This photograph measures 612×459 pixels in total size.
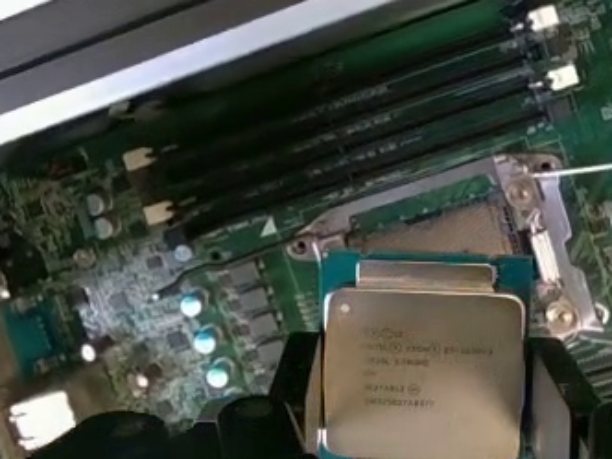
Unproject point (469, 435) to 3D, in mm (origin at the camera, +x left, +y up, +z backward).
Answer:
(-31, -39, -140)

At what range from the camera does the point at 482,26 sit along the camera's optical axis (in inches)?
9.59

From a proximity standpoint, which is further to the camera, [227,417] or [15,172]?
[15,172]

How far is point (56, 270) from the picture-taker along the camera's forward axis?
11.58 inches

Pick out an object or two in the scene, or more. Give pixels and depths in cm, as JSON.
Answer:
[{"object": "cpu", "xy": [421, 373], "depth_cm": 14.1}]

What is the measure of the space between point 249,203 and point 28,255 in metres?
0.090

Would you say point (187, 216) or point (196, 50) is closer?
point (196, 50)

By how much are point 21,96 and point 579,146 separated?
0.191 metres

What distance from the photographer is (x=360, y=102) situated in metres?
0.255

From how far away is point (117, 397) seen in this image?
0.300 m

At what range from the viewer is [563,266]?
0.802 feet

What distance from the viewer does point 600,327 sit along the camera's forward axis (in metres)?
0.243

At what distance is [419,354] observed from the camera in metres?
0.141

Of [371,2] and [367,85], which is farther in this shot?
[367,85]

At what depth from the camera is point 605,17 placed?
0.774 ft

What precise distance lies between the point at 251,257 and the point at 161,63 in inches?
6.48

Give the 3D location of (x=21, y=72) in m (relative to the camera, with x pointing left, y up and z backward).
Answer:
(0.046, 0.025, -0.118)
